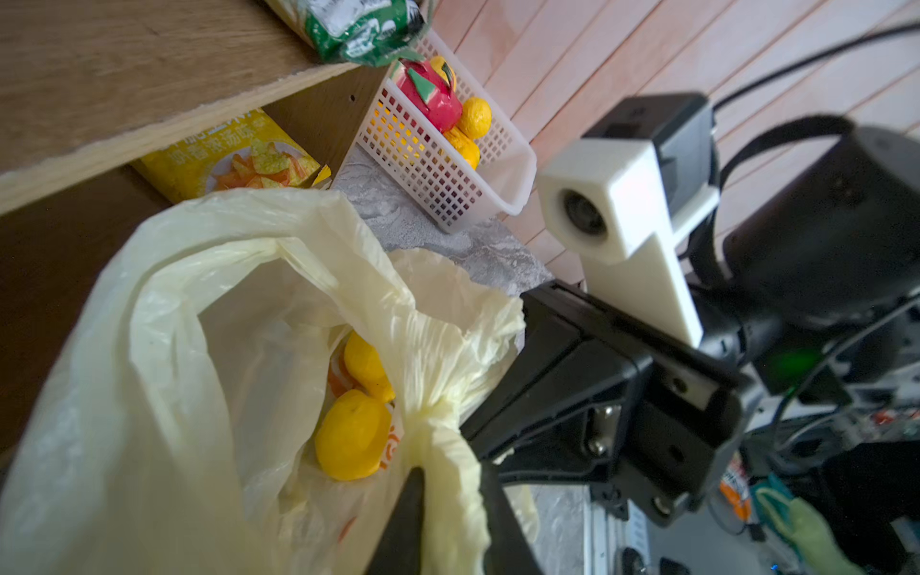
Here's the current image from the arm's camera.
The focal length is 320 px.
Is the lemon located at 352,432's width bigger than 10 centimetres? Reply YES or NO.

NO

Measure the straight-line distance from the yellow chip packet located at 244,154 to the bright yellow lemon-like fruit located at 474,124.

35.3 centimetres

